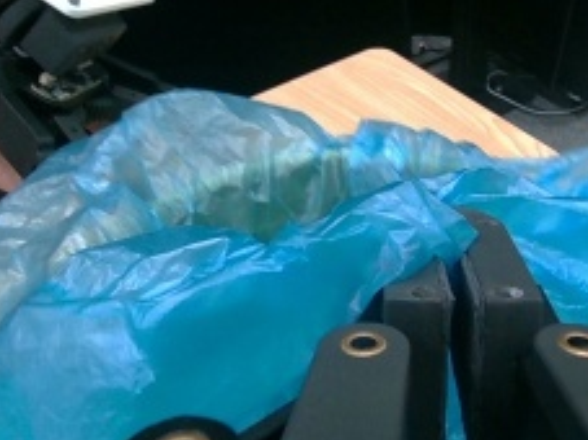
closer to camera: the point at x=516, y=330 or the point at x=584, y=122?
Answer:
point at x=516, y=330
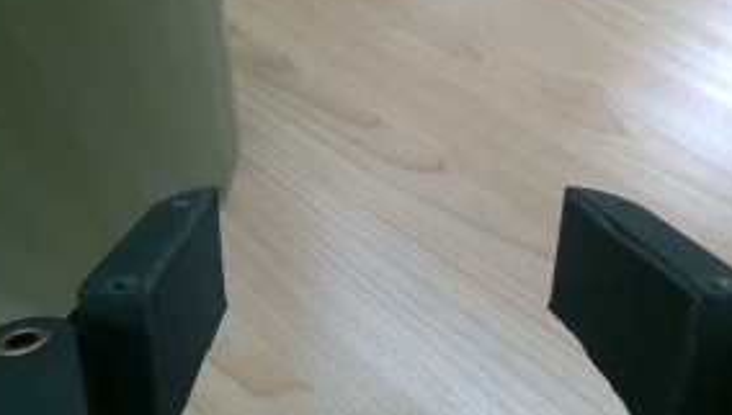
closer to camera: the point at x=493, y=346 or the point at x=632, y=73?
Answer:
point at x=493, y=346
